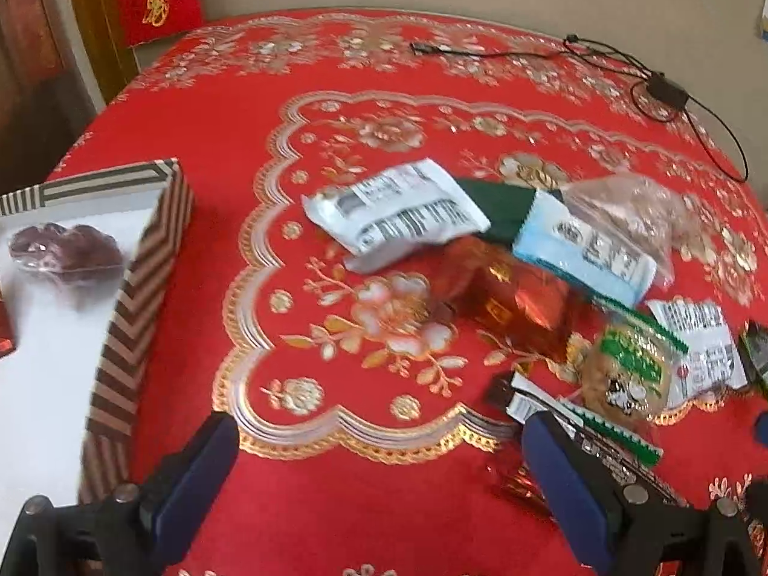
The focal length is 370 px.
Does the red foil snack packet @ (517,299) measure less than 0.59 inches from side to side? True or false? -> False.
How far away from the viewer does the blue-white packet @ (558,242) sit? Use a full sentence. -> From the viewpoint of this photo, the blue-white packet @ (558,242) is 6.8 inches away.
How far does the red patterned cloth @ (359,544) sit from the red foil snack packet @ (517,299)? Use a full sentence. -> The segment joining the red foil snack packet @ (517,299) and the red patterned cloth @ (359,544) has a length of 4.8 inches.
